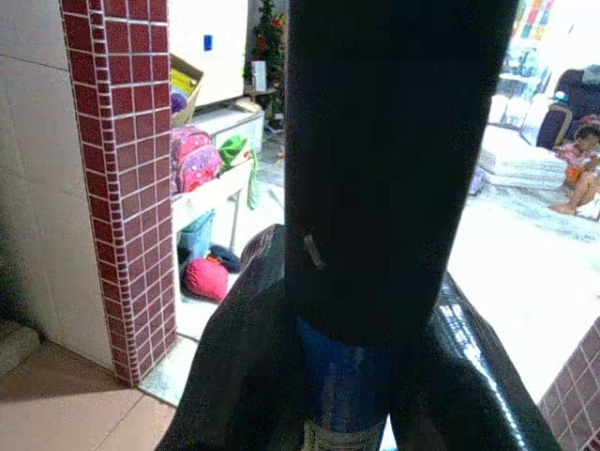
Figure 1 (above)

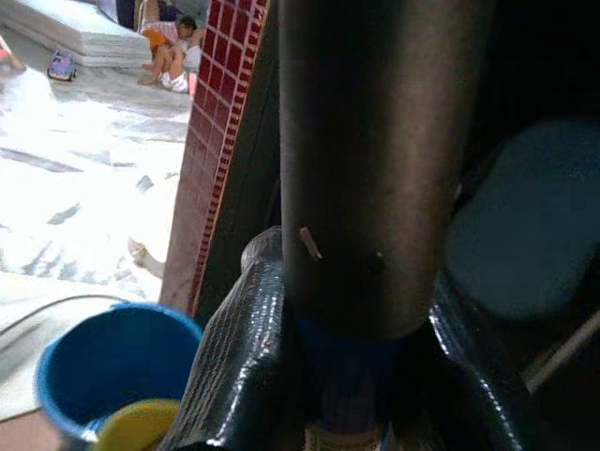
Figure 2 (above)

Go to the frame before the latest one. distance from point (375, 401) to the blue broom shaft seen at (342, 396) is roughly 6 mm
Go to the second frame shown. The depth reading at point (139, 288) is 1112 mm.
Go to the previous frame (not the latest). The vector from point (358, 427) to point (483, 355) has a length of 28 mm.
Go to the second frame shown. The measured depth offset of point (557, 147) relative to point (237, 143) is 141 mm.
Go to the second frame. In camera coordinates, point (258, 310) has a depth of 61 mm.
